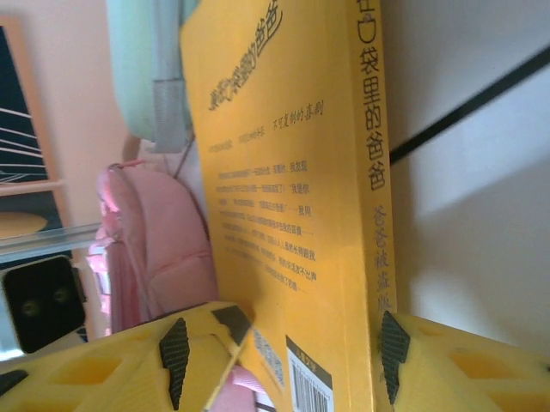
Q: Do the gripper's fingertips sit more than 0.077m away from the pink backpack at (163, 249), measured in a straight line? Answer in JSON.
A: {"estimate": true}
Q: To back the gripper away from the mint-green case at (146, 69) along the image's horizontal axis, should it move left or right? Answer in JSON.
A: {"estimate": "right"}
Q: To reach the yellow book at (284, 172), which way would the mint-green case at (146, 69) need to slide across the image, right or left? Answer in JSON.
A: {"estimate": "right"}
Q: As seen in the frame, should the mint-green case at (146, 69) be carried up or down to reach the pink backpack at (163, 249)? Answer in JSON.
A: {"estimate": "down"}
